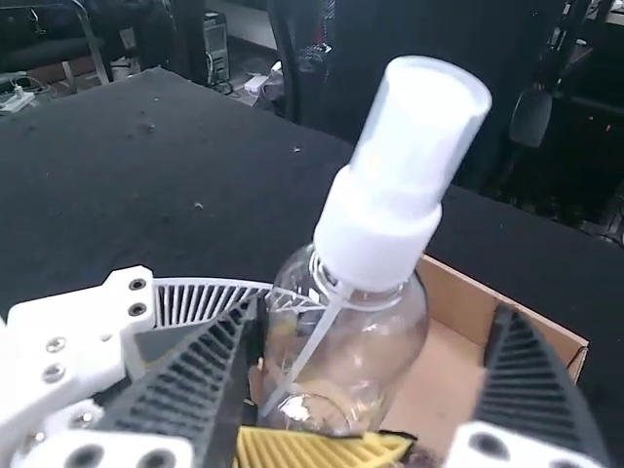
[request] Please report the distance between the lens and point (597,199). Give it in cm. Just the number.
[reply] 141.2
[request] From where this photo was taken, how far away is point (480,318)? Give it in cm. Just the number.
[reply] 30.8
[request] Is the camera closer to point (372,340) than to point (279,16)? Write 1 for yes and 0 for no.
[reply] 1
